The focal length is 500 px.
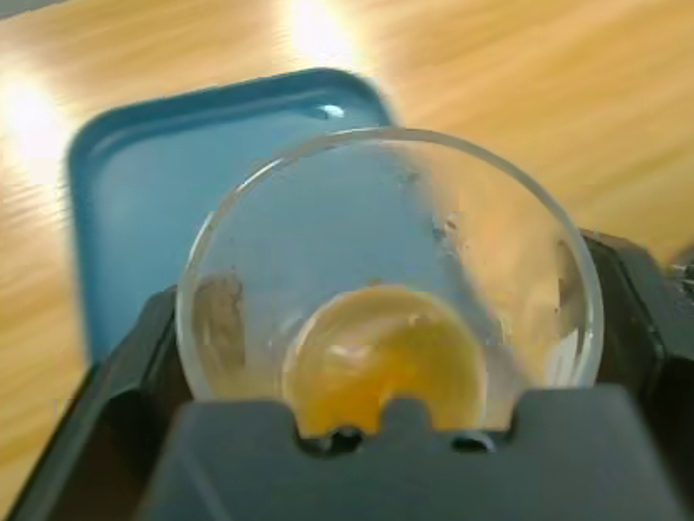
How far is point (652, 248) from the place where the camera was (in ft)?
0.816

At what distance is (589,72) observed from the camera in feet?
1.010

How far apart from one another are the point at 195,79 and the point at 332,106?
8.3cm

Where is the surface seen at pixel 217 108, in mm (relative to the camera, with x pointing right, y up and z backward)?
(-71, 84, -290)

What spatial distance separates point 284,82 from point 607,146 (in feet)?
0.618

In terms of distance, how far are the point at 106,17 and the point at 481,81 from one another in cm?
23.5

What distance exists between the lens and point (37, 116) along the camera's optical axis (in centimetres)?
29.5

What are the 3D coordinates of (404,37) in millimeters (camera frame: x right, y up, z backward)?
(37, 140, -323)

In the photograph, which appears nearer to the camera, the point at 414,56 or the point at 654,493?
the point at 654,493

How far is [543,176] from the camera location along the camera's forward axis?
272 millimetres

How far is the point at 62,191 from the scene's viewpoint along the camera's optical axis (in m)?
0.259

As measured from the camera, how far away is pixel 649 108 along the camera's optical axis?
0.965 feet

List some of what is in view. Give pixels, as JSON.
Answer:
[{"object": "small clear glass", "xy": [396, 290]}]

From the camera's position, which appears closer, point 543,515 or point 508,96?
point 543,515

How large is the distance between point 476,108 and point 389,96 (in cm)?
5.2

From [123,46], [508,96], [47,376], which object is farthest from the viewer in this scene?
[123,46]

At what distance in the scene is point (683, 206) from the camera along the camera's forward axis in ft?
0.855

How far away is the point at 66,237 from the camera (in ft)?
0.847
